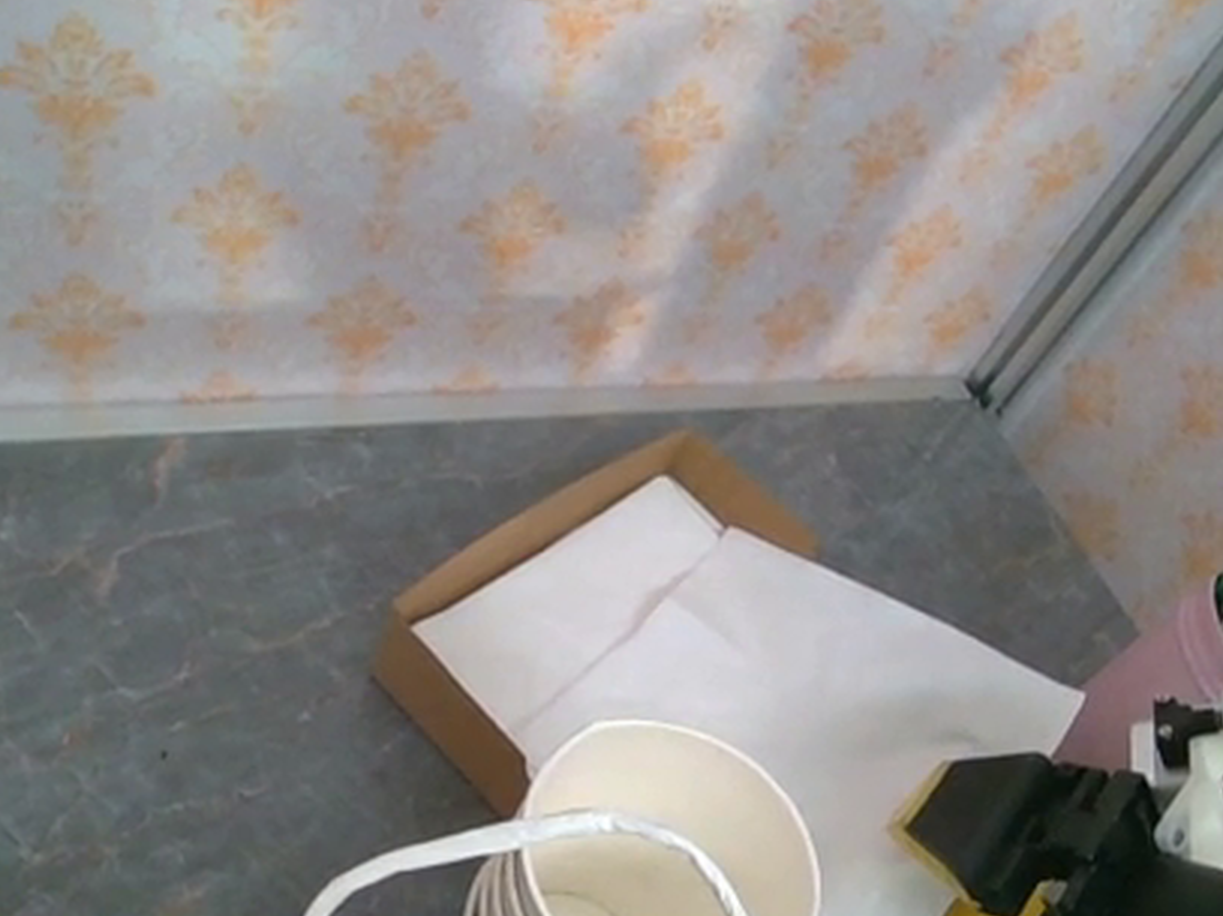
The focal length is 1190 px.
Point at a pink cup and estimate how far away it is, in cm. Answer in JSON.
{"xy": [1176, 662], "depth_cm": 52.4}
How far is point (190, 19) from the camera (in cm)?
47.2
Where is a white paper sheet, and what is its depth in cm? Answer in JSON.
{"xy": [527, 632], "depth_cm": 55.4}
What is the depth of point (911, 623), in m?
0.579
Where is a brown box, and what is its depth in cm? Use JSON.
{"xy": [416, 677], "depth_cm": 50.9}
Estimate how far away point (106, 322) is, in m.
0.573
